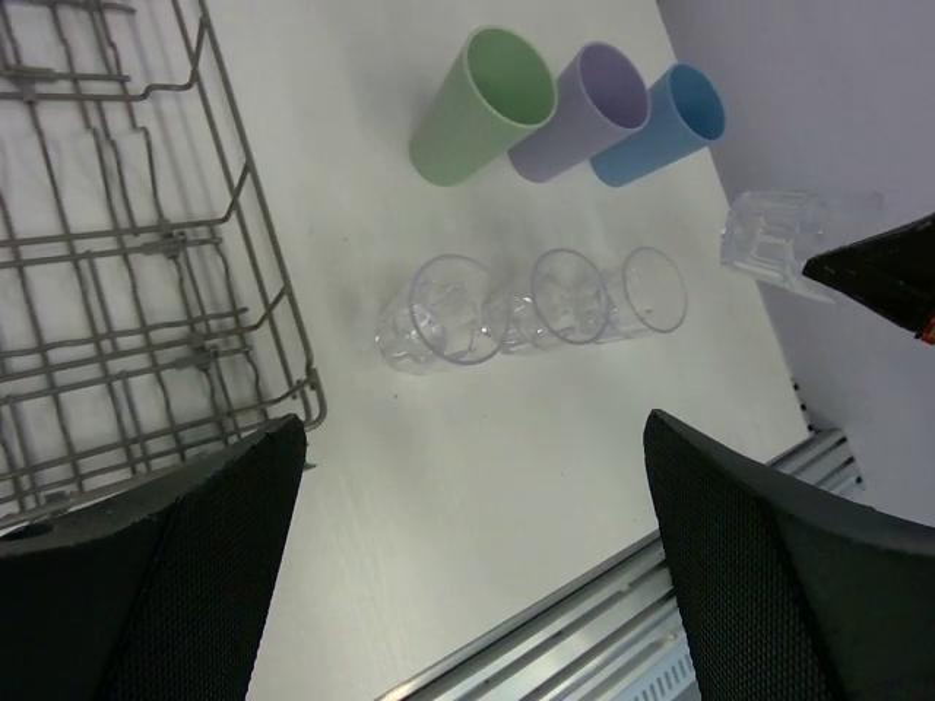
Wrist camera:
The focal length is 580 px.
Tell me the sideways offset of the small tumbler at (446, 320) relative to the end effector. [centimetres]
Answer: Roughly 2.3 centimetres to the left.
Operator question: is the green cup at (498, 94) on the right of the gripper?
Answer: yes
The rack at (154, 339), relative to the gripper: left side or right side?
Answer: Left for the rack at (154, 339).
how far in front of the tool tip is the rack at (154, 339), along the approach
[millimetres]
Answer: 172 millimetres more.
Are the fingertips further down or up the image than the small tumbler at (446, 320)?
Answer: The fingertips are further down in the image.
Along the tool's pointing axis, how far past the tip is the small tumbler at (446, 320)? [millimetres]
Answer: Roughly 258 millimetres.
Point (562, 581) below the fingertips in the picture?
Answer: Yes.
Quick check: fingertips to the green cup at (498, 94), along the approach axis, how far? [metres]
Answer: Estimated 0.407 metres.
